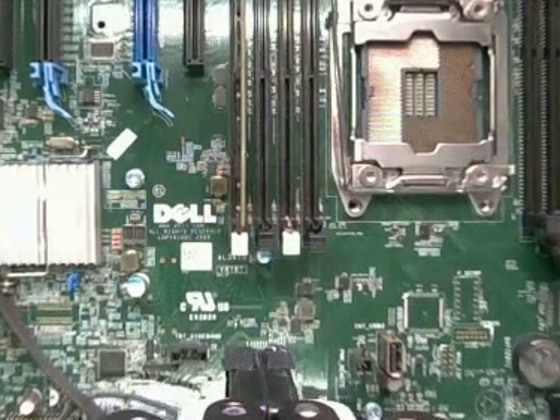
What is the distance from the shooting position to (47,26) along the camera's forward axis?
0.234 m

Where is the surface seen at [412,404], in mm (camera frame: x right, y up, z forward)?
(56, -83, 260)

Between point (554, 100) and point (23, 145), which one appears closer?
point (23, 145)

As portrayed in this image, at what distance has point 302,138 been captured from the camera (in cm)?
24.9

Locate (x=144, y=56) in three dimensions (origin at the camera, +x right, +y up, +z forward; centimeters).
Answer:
(-5.6, 6.3, 23.6)

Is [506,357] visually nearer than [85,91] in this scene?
No

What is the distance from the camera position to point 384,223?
0.840ft

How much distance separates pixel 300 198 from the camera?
249 millimetres

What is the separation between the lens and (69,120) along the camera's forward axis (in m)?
0.240

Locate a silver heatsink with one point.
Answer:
[44, 212]

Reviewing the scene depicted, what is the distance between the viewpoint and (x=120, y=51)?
0.795ft

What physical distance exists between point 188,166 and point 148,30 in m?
0.059

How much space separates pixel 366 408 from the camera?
257mm

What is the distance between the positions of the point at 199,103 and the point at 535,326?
0.567 feet

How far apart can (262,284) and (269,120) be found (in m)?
0.069

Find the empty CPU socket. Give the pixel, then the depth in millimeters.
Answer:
(418, 96), 254 millimeters

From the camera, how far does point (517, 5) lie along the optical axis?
0.849 feet

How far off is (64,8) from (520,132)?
20.2 centimetres
